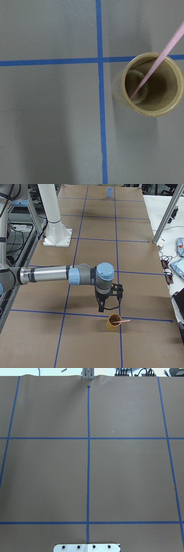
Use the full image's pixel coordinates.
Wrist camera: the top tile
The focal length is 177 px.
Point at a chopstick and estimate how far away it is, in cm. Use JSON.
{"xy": [157, 63], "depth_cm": 22.6}
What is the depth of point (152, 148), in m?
0.356
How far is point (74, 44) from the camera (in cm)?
34.7
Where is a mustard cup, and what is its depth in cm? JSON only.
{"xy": [170, 105], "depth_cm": 22.7}
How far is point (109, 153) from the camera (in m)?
0.352
